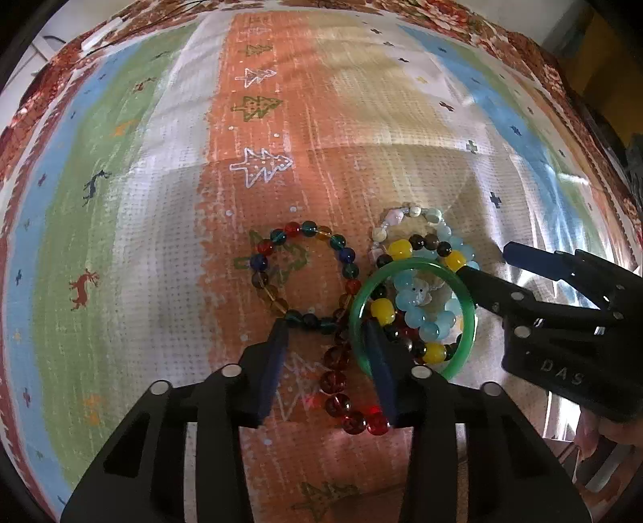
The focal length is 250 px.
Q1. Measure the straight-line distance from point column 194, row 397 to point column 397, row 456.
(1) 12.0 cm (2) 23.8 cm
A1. 1

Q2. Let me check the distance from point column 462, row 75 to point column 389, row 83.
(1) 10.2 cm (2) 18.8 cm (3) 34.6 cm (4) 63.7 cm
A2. 2

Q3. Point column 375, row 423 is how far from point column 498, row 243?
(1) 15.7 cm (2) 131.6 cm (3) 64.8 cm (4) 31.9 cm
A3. 1

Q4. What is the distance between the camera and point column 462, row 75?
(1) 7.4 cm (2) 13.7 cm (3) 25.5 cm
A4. 3

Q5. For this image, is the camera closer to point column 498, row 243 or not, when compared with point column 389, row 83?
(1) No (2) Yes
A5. 2

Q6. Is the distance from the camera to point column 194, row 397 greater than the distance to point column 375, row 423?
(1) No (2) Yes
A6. 1

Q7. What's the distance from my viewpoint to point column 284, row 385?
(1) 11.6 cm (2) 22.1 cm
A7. 1

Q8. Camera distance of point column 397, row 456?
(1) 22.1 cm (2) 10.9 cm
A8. 2

